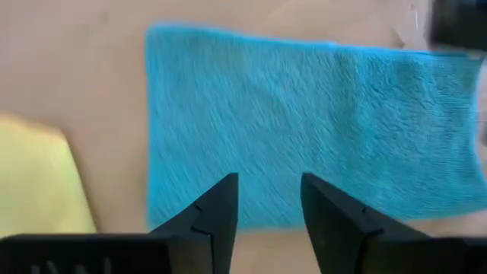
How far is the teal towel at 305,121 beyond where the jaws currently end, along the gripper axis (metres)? 0.10
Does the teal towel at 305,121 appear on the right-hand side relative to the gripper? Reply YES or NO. YES
